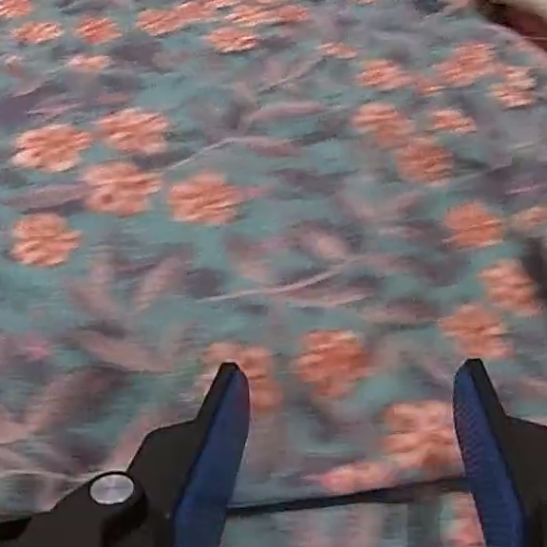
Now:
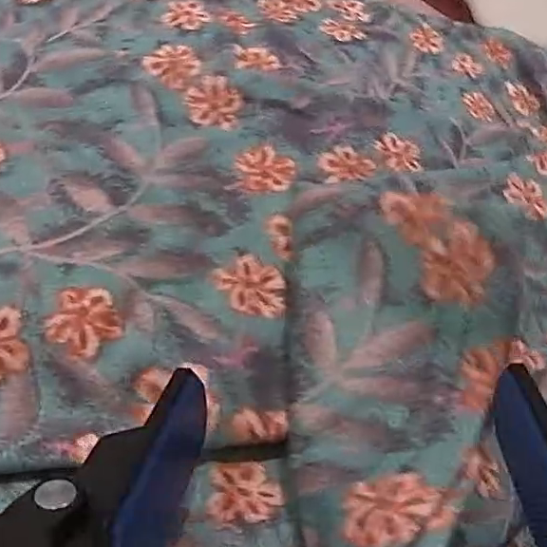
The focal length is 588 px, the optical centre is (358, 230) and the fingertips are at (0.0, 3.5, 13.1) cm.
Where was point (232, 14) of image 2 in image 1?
[417, 76]
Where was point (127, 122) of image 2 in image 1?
[353, 175]
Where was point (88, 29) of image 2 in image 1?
[295, 83]
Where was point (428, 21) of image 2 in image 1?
out of view
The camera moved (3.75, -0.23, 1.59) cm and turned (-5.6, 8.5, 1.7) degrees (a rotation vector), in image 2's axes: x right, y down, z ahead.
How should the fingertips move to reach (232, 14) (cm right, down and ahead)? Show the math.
Same point in image 1: (417, 76)
Lens distortion: too large to triangulate
Depth ≈ 21.8 cm
Right of the camera ≈ -5.0 cm
Down from the camera ≈ -8.5 cm
Offset = (right, down, depth) − fingertips = (-5.0, -8.5, 21.8) − (0.0, 3.5, 13.1) = (-5.0, -12.0, 8.7) cm
Is that point where the fingertips would close? no
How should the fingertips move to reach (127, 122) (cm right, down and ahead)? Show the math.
Same point in image 1: (353, 175)
Lens distortion: too large to triangulate
Depth ≈ 16.3 cm
Right of the camera ≈ -6.9 cm
Down from the camera ≈ -3.2 cm
Offset = (right, down, depth) − fingertips = (-6.9, -3.2, 16.3) − (0.0, 3.5, 13.1) = (-6.9, -6.7, 3.2) cm
Is that point where the fingertips would close? no
